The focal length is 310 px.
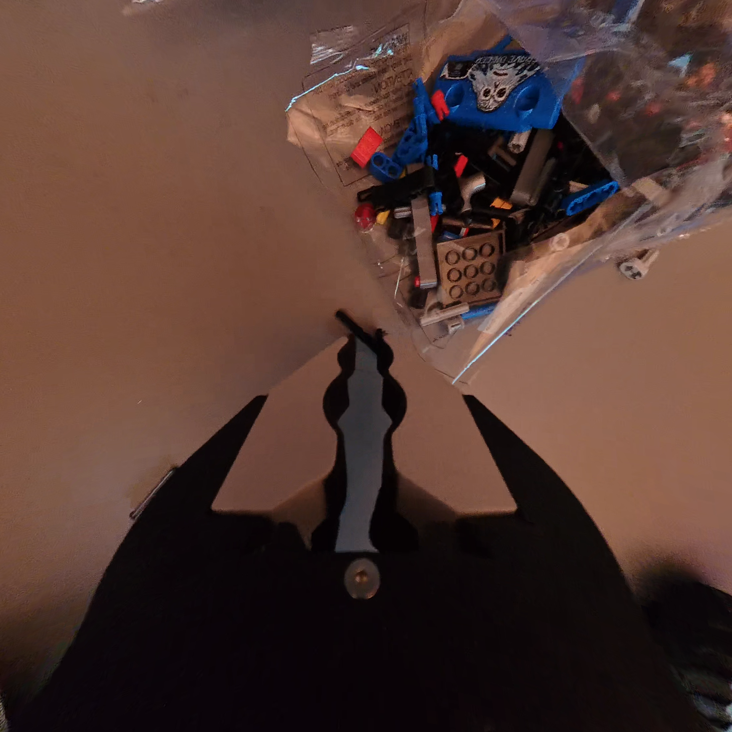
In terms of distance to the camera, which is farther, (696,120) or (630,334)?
(630,334)

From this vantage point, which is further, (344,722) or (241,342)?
(241,342)

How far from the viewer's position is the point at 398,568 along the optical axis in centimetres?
5.1

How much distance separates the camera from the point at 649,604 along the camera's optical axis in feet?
0.522

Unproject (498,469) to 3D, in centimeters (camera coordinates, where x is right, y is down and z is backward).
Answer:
(3.1, 2.4, -7.2)

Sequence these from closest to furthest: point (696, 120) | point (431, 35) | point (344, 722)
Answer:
point (344, 722), point (696, 120), point (431, 35)

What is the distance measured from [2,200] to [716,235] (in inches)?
13.95

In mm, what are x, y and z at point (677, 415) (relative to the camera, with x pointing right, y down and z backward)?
(157, 25, -155)

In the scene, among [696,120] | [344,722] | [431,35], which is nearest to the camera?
[344,722]

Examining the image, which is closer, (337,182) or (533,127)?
(533,127)

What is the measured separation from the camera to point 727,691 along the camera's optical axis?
12.0 cm

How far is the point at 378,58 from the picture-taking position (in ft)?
0.461

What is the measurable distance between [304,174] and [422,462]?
5.85 inches

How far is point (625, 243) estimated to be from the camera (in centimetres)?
14.2

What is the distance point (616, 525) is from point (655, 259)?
136mm

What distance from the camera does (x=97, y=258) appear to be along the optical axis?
0.506 ft

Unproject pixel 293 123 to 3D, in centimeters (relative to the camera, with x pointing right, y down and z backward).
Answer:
(-3.5, -11.5, -14.6)

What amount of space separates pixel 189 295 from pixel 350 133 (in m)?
0.113

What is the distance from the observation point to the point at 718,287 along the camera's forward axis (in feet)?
0.501

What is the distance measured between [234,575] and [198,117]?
0.642ft

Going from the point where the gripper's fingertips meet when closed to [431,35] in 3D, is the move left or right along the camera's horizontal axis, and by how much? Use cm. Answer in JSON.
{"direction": "right", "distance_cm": 3.0}

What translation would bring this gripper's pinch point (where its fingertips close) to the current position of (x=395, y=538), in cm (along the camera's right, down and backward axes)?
(1.5, 10.4, -0.7)

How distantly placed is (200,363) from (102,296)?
5.9 centimetres

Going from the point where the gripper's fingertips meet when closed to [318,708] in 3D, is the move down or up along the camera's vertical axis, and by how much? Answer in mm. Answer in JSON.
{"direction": "down", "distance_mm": 57}

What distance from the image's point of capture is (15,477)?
0.159 m

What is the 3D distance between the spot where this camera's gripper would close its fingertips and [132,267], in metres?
0.123

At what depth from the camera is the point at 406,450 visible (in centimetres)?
7.7
